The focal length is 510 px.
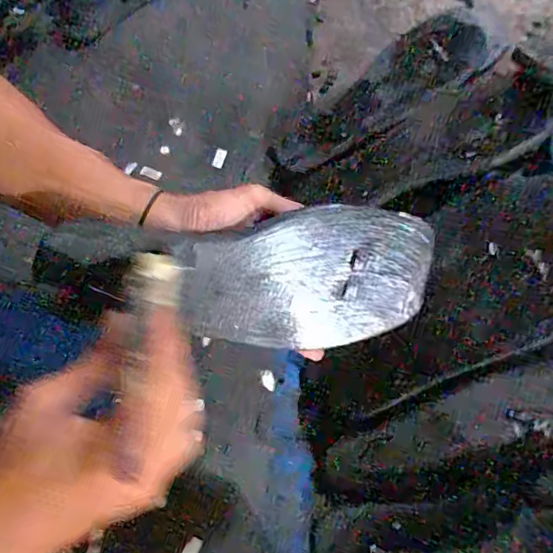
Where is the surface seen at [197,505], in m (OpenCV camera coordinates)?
(-0.079, 0.225, 0.492)

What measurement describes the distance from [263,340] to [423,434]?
23.2cm

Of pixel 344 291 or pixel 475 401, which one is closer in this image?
pixel 344 291

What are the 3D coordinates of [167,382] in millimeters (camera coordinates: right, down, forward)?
(-60, 58, 273)

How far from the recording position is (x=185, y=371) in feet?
0.929

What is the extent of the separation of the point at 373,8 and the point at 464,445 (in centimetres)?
59.5

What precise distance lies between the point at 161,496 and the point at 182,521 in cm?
23.1

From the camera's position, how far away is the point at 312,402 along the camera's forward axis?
0.512 m

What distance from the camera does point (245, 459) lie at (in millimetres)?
509

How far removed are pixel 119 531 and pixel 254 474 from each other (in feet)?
0.455

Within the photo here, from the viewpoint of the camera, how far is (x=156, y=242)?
29.9cm

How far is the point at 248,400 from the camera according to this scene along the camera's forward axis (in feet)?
1.707

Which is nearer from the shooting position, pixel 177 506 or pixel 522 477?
pixel 522 477

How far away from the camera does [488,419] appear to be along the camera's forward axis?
1.461 feet

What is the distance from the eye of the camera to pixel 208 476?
19.85 inches

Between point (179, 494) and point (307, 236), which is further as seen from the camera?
point (179, 494)

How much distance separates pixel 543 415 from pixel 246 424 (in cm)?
26.3

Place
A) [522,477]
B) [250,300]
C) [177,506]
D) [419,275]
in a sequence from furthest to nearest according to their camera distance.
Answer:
[177,506] → [522,477] → [419,275] → [250,300]

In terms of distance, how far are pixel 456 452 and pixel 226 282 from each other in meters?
0.290

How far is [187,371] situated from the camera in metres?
0.284

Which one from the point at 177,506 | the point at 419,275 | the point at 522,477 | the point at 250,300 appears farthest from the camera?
the point at 177,506

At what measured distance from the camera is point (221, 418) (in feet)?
1.708

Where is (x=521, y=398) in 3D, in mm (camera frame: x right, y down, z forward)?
(199, 101, 437)
